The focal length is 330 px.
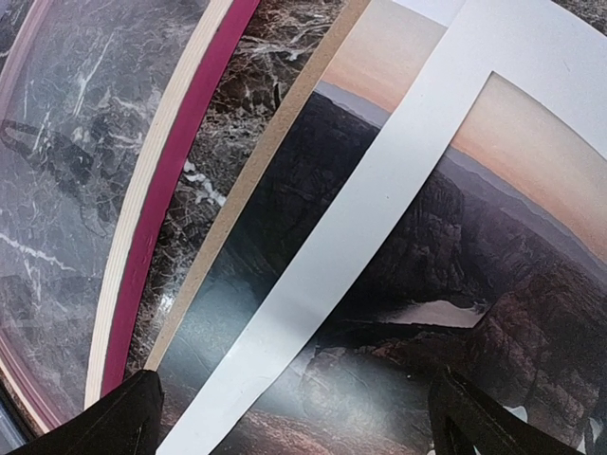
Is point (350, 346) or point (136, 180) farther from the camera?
point (136, 180)

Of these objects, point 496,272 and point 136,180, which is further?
point 136,180

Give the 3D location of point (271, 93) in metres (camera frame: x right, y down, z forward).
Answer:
(-0.011, -0.064, 0.144)

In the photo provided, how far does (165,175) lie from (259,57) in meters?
0.075

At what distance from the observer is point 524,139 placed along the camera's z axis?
104mm

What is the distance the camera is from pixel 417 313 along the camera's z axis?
116mm

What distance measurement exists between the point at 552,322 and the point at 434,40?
127 millimetres

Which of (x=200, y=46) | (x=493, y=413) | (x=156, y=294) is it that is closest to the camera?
(x=493, y=413)

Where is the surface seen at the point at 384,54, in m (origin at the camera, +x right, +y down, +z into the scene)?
(0.038, -0.074, 0.121)

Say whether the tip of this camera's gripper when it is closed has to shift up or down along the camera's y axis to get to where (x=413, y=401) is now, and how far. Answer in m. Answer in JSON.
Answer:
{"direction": "down", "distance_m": 0.019}

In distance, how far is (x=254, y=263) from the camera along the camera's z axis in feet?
0.453

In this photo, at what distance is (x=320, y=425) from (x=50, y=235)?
230 mm

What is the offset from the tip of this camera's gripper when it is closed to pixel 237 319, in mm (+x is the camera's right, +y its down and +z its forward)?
(-26, -11, 47)

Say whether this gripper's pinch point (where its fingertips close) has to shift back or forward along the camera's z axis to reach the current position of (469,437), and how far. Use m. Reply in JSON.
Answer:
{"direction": "back", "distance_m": 0.024}

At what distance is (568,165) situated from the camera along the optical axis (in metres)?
0.097

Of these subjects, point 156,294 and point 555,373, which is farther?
point 156,294

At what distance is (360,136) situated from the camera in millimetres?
125

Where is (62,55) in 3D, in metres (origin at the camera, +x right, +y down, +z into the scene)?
(-0.213, -0.158, 0.215)

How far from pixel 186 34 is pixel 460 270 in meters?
0.190

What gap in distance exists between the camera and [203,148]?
0.508 ft

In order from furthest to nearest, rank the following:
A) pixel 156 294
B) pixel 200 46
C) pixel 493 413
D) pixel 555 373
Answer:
pixel 156 294
pixel 200 46
pixel 555 373
pixel 493 413

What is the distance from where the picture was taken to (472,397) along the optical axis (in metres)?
0.070

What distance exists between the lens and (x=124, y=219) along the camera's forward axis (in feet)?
0.480

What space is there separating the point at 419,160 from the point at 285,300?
3.07 inches

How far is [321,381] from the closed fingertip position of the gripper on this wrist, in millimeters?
38

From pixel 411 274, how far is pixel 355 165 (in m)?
0.048

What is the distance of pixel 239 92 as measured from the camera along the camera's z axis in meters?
0.149
